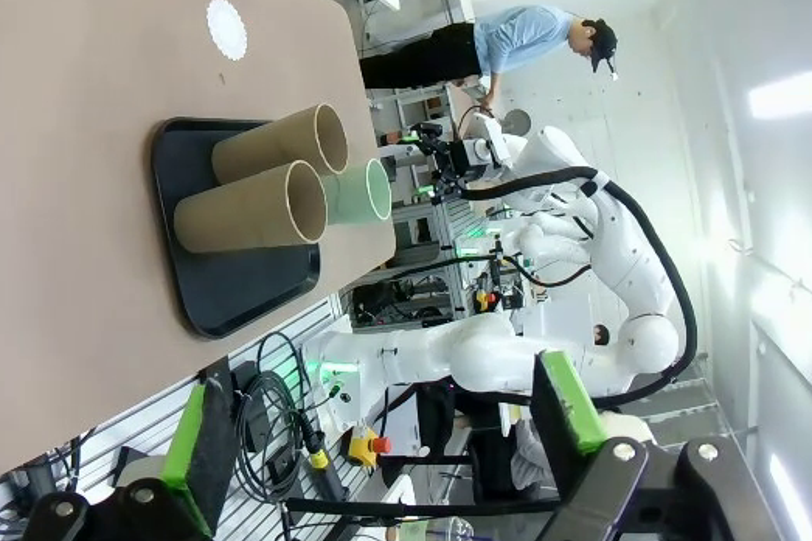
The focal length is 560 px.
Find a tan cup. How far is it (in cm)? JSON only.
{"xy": [272, 207], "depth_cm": 54.9}
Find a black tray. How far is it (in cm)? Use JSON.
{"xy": [232, 288], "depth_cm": 69.4}
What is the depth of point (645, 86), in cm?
456.7
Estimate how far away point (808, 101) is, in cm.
211.1
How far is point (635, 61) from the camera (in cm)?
456.1
